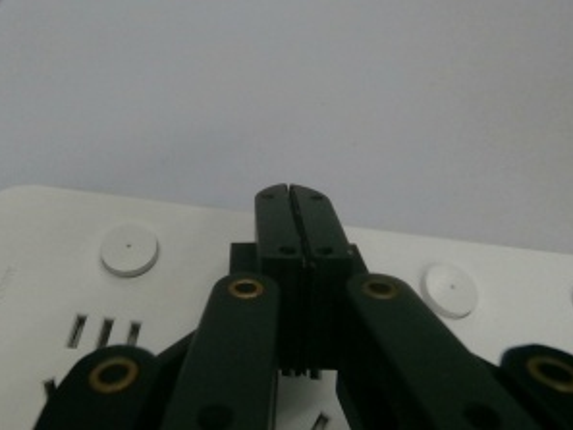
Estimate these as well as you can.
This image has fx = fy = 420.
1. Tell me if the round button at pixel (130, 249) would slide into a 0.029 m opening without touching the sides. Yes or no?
yes
